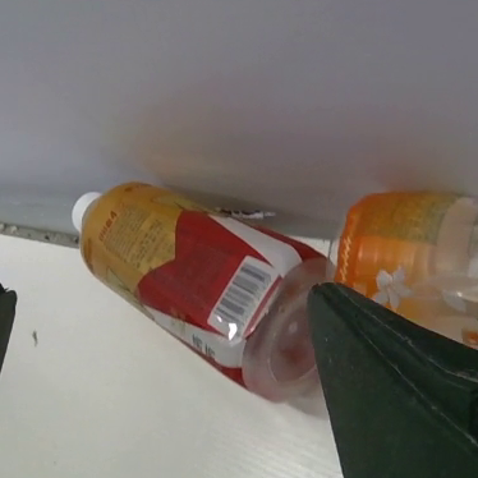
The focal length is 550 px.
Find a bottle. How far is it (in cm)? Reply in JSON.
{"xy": [214, 276], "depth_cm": 23.4}
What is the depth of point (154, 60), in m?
0.216
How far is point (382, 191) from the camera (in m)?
0.236
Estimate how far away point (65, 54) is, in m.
0.237
